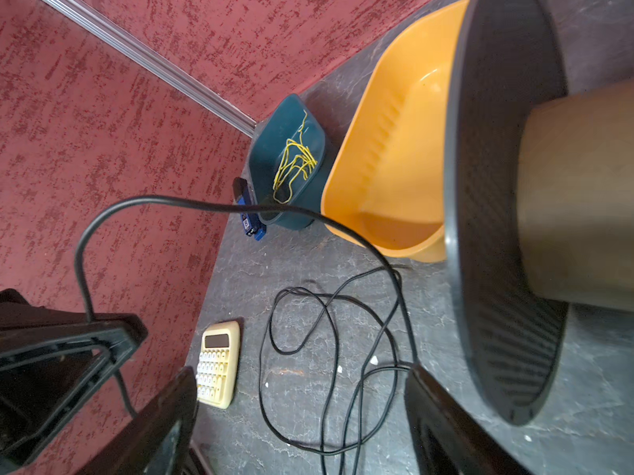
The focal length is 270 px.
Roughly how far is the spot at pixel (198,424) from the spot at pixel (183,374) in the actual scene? 537 millimeters.
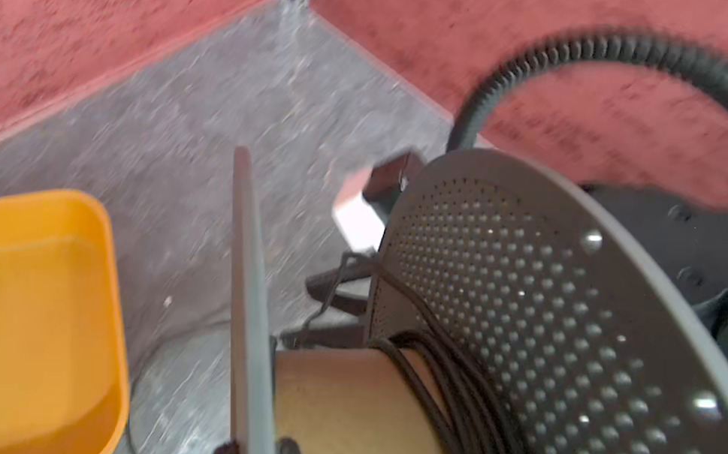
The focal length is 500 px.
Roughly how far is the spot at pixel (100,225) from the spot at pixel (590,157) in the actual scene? 610 millimeters.
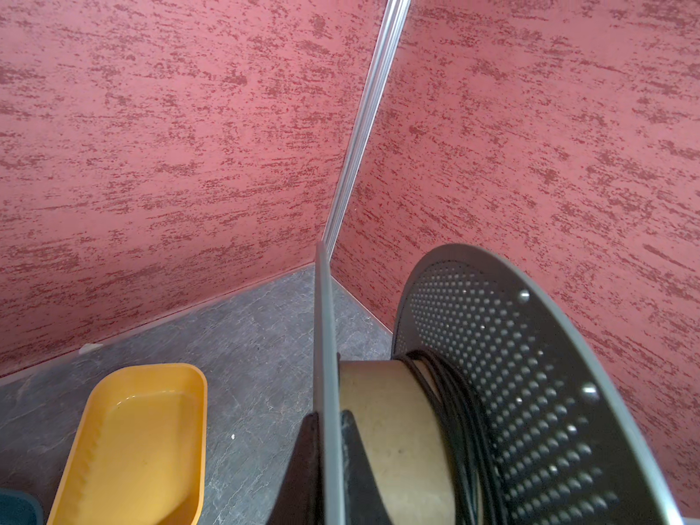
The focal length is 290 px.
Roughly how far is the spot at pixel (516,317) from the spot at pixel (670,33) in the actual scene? 597 millimeters.
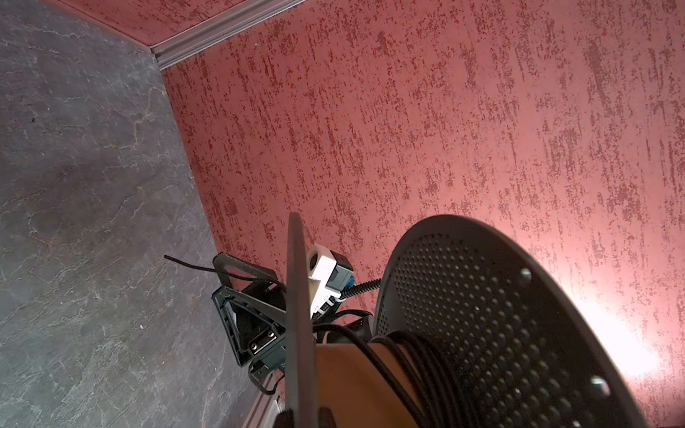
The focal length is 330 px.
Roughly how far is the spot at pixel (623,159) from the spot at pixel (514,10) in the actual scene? 324 millimeters.
